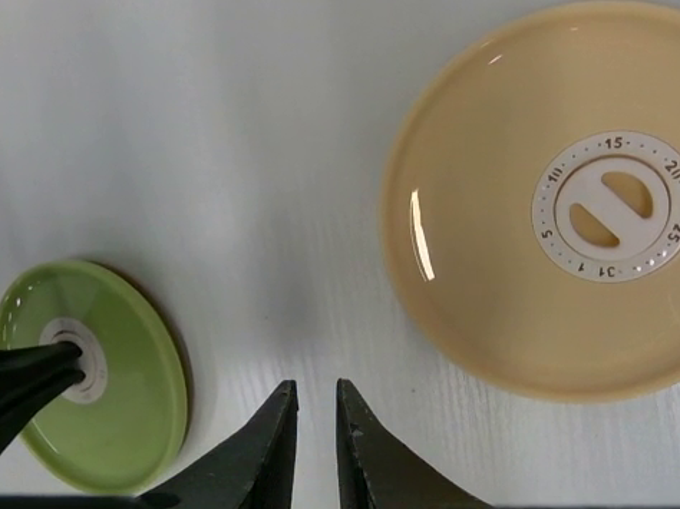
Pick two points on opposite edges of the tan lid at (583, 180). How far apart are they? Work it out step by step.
True size ≈ 11.4 cm
Opposite edges: (583, 3), (583, 399)
Apparent size = 399 − 3 = 396 px
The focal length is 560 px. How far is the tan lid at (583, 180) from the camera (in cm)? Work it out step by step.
Depth = focal length × true size ÷ apparent size = 560 × 11.4 ÷ 396 = 16.1 cm
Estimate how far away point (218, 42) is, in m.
0.209
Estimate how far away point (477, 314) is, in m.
0.183
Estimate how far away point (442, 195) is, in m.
0.179
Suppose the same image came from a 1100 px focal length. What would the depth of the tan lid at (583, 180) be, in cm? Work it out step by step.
Depth = focal length × true size ÷ apparent size = 1100 × 11.4 ÷ 396 = 31.7 cm
